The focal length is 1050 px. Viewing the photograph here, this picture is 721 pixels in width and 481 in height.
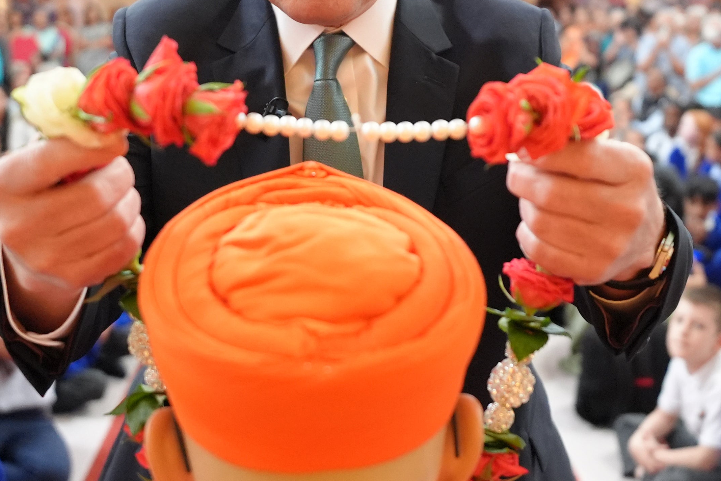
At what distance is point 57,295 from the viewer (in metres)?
1.09

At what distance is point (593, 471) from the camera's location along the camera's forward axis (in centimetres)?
407

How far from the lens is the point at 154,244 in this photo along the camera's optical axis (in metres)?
0.83

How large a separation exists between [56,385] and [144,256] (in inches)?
141

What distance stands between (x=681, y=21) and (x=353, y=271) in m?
9.94

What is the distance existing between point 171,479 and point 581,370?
12.7 feet

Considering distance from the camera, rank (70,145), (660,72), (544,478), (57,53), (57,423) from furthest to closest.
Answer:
(57,53)
(660,72)
(57,423)
(544,478)
(70,145)

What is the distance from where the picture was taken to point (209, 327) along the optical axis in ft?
2.50

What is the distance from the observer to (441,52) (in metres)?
1.29

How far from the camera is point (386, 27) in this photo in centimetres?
130

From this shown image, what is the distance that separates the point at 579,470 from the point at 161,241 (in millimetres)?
3523

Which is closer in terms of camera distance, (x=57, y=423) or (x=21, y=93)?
(x=21, y=93)

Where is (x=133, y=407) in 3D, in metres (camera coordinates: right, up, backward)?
(-0.20, -0.15, -0.95)

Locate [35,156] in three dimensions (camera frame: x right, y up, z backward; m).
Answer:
(-0.28, 0.07, -0.91)

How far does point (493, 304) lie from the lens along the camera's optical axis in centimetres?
140

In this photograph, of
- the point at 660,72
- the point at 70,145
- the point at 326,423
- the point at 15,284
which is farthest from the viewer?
the point at 660,72

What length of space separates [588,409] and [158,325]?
12.8 ft

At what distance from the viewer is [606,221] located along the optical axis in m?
0.97

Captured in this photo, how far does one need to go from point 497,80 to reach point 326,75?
227 mm

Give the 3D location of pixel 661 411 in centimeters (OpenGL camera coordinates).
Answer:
(109, -62, -388)

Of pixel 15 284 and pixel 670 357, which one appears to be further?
pixel 670 357

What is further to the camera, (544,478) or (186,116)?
(544,478)

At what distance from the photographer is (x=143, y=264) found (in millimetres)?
891
